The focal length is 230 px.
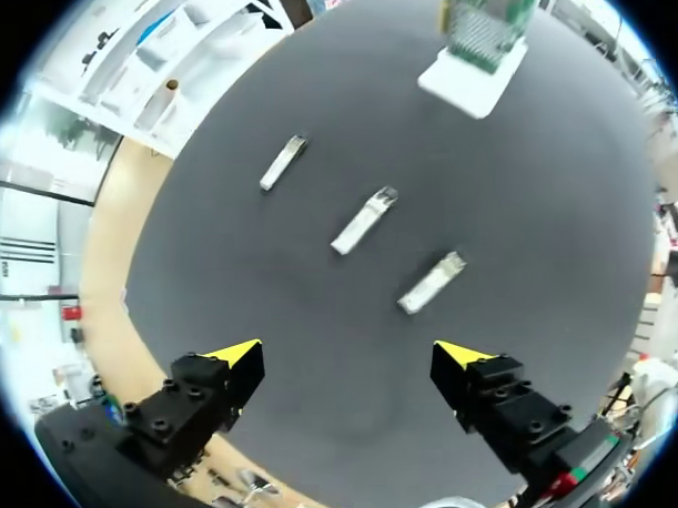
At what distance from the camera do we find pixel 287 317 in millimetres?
193

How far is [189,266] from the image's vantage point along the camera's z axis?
22.4cm

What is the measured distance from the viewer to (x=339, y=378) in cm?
17.9

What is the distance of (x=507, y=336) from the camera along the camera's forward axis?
0.151 metres

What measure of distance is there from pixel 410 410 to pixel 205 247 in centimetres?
25.4

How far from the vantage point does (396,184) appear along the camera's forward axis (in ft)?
0.603

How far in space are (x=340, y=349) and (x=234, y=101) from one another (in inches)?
12.44

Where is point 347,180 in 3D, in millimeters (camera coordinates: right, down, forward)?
(7, -63, 193)

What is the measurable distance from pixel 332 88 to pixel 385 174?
125 mm

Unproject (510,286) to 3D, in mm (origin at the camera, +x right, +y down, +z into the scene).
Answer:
(143, 27, 155)

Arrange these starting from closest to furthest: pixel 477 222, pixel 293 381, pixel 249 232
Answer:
pixel 477 222 → pixel 293 381 → pixel 249 232

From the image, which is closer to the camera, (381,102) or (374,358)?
(374,358)

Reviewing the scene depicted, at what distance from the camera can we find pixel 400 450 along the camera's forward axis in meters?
0.159

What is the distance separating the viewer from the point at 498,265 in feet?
0.522

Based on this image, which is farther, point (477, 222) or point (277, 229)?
point (277, 229)

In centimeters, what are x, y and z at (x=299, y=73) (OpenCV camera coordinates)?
(-5.1, -22.0, 21.9)

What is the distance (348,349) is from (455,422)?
0.412 ft

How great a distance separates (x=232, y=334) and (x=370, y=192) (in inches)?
7.31

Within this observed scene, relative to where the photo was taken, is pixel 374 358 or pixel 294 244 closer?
pixel 374 358

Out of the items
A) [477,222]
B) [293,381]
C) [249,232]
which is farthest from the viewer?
[249,232]

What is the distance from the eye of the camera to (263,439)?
0.188 meters

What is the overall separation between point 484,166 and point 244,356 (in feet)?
0.734

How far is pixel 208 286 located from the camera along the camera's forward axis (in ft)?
0.705
